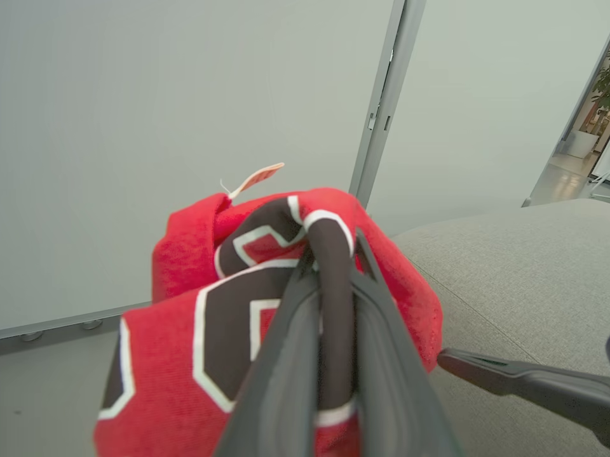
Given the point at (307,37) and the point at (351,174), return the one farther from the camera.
The point at (351,174) is the more distant one.
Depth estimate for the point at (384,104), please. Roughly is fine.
69cm, roughly.
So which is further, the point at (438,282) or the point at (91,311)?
The farther one is the point at (91,311).
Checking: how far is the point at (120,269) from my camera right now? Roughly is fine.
Maybe 59cm.
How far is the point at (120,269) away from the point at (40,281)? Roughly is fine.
Roughly 12cm in a straight line.
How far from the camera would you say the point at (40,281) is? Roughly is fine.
The depth is 53cm.
